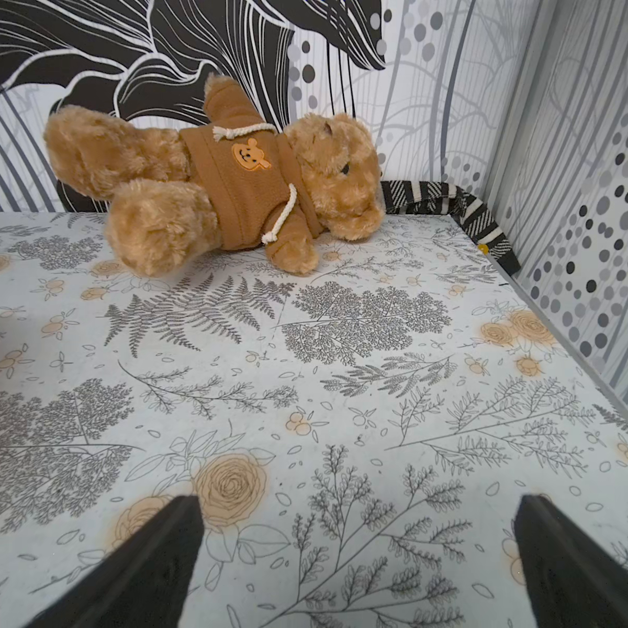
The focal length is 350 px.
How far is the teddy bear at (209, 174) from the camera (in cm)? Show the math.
True size ≈ 28.9 cm
Edges: (57, 176), (379, 173)
Size in pixels = √((379 - 57)² + (176 - 173)²) = 322 px
Depth = focal length · true size / size in pixels = 350 · 28.9 / 322 = 31.4 cm
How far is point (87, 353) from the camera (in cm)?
25.7
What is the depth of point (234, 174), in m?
0.331
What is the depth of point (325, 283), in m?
0.352
